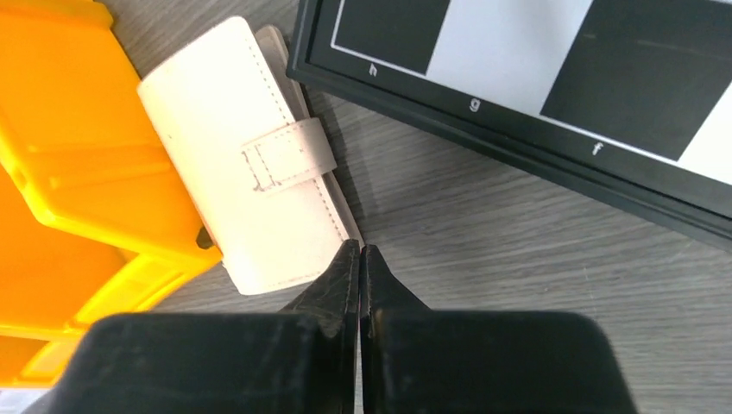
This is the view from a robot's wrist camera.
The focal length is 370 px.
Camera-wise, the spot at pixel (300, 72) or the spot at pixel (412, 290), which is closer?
The spot at pixel (300, 72).
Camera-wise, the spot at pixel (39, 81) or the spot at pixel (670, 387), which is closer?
The spot at pixel (670, 387).
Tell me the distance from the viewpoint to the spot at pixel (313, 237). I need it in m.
0.152 m.
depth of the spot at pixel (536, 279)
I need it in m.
0.137 m.
